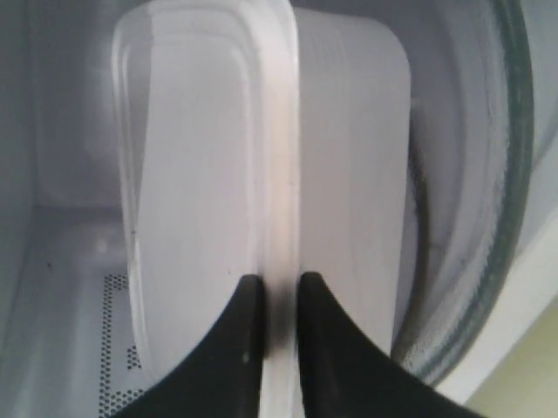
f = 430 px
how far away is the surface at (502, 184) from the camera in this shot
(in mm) 141 millimetres
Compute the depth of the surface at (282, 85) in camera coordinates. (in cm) 10.4 centimetres
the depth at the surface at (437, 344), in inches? 6.5 inches
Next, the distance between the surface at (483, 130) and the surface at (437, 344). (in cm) 8.2 centimetres
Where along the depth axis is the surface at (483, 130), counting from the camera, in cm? 14.9 centimetres
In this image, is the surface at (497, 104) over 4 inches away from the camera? yes
